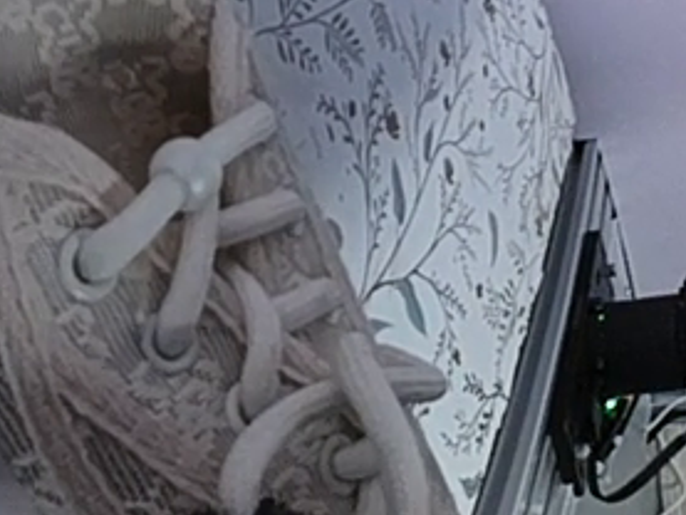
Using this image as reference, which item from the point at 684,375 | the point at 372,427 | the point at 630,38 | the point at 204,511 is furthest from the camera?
the point at 630,38

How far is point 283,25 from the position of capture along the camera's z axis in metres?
0.246

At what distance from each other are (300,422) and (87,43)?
0.213 ft

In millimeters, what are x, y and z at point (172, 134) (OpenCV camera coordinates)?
(-27, -19, 131)

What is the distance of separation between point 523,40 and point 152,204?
0.452m

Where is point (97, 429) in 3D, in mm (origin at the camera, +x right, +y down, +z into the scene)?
(-28, 21, 96)

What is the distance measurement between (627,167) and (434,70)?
401 mm

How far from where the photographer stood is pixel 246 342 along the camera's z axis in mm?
113

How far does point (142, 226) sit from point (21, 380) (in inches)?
0.97

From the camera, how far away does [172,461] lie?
0.102 metres

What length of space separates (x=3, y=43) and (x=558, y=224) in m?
0.489

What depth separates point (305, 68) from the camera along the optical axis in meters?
0.255

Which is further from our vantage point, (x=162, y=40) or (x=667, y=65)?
(x=667, y=65)

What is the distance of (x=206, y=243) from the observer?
0.359ft

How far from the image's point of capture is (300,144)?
0.812 ft

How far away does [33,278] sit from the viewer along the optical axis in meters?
0.092

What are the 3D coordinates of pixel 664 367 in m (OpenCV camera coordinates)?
(0.198, 0.072, 0.496)

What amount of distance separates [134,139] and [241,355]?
1.51 inches

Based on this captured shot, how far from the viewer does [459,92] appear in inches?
15.05

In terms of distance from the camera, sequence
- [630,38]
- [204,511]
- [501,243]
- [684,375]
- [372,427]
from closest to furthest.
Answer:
[204,511] → [372,427] → [501,243] → [684,375] → [630,38]

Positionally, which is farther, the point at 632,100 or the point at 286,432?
the point at 632,100

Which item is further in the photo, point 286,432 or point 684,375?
point 684,375

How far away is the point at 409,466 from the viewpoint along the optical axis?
11.8 cm
